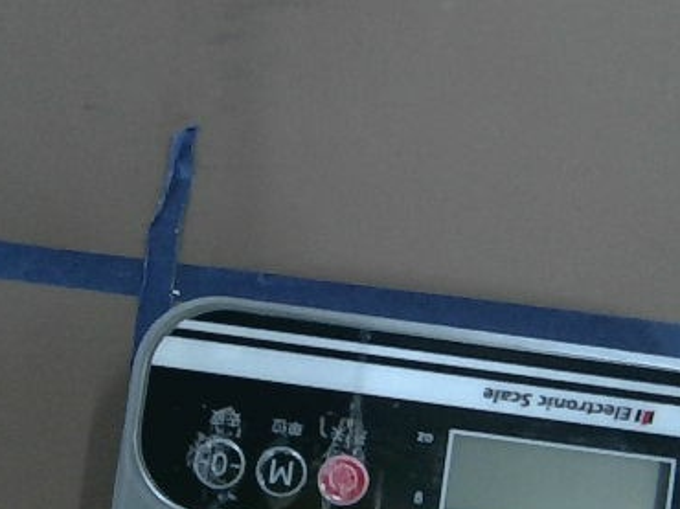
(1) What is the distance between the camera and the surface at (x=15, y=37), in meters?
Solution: 0.223 meters
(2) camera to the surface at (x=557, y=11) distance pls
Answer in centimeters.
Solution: 23.4 centimeters
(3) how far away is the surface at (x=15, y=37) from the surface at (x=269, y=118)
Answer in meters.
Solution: 0.069 meters
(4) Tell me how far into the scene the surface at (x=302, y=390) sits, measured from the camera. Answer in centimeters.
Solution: 19.8 centimeters
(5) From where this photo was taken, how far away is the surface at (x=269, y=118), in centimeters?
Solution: 22.6 centimeters
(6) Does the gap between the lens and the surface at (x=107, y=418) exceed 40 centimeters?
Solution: nope
